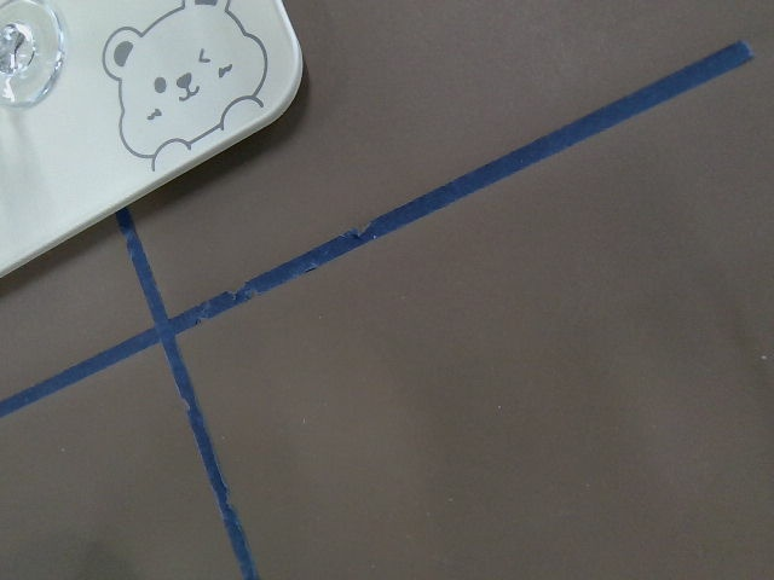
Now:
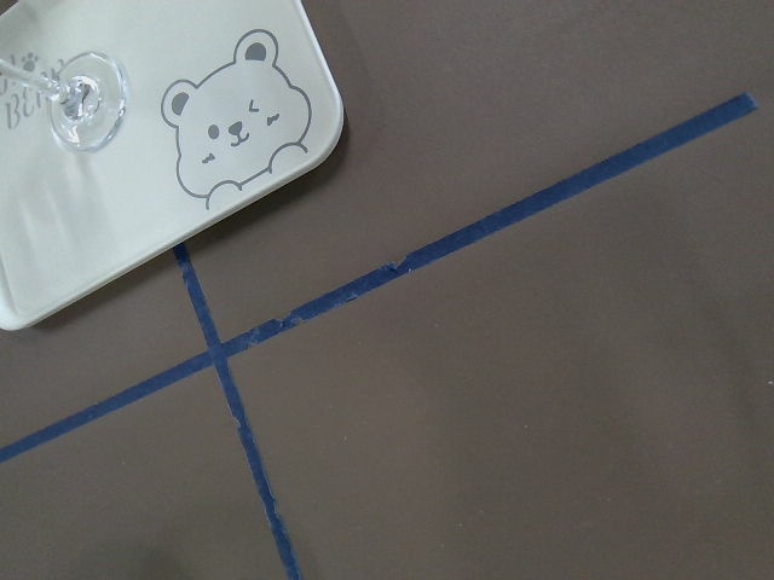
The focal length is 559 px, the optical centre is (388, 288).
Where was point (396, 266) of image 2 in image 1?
[359, 233]
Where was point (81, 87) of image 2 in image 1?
[13, 35]
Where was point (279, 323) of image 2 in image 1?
[232, 296]
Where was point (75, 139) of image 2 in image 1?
[8, 94]
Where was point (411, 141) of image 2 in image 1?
[377, 95]
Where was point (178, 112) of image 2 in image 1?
[121, 64]
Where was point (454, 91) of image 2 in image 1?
[424, 38]
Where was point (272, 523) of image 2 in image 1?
[225, 514]
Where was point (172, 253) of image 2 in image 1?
[114, 219]
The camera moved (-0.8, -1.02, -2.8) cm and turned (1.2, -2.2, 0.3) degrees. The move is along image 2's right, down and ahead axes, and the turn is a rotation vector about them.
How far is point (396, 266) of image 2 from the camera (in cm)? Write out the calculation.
Same point in image 1: (359, 233)
Lens distortion: small
Without the rotation = (359, 233) rotated by (-1.2, 2.2, -0.3) degrees = (380, 245)
Disparity in y = 245 - 266 = -21 px
Pixels from centre = 245 - 288 = -43 px
Depth = (focal length × move down - pixels from centre × move ahead) / disparity = (559 × (-1.02) - (-43) × (-2.8)) / (-21) = (-570.18 - 120.4) / (-21) = -690.58 / (-21) = 32.9 cm
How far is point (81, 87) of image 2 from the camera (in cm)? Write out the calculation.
Same point in image 1: (13, 35)
Lens distortion: small
Without the rotation = (13, 35) rotated by (-1.2, 2.2, -0.3) degrees = (45, 57)
Disparity in x = 45 - 81 = -36 px
Pixels from centre = 45 - 388 = -343 px
Depth = (focal length × move right - pixels from centre × move ahead) / disparity = (559 × (-0.8) - (-343) × (-2.8)) / (-36) = (-447.2 - 960.4) / (-36) = -1407.6 / (-36) = 39.1 cm
